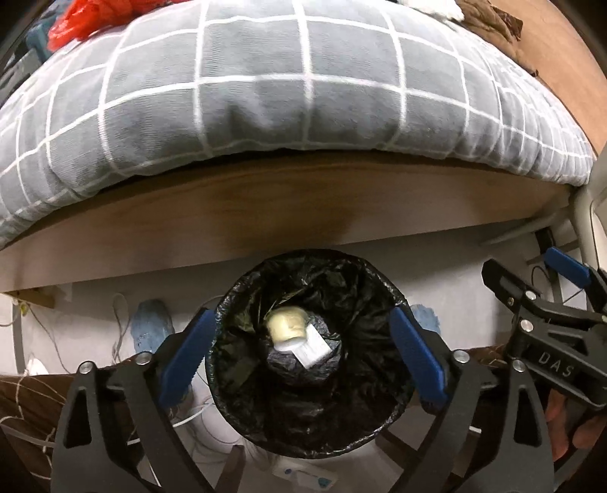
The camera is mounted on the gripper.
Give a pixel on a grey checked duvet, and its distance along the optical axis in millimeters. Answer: (266, 83), 78mm
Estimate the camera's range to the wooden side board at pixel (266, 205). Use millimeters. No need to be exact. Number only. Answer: 182
